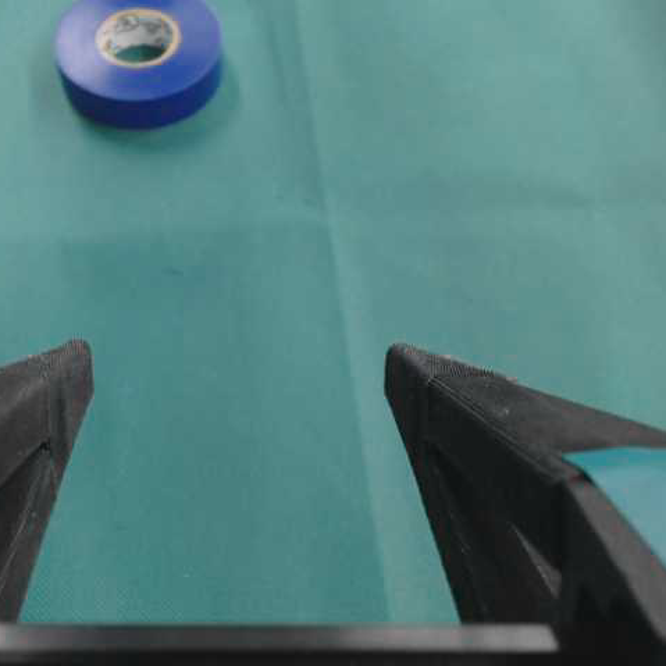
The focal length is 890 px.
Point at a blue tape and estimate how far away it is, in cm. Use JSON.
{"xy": [118, 92], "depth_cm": 37.6}
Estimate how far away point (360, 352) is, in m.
0.331
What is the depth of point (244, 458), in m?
0.310
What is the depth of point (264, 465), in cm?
30.9
